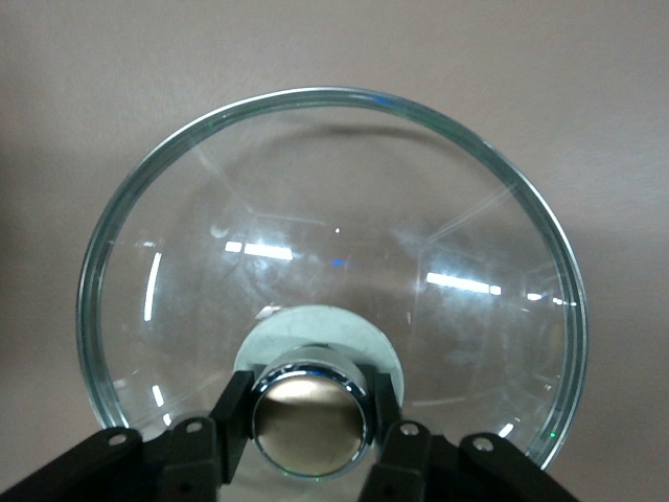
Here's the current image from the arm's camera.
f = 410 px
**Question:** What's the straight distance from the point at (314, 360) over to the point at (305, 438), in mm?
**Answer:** 26 mm

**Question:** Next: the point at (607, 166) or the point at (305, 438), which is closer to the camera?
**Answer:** the point at (305, 438)

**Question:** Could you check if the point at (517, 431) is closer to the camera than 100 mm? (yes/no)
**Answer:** no

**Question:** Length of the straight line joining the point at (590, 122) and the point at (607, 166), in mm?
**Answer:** 26 mm

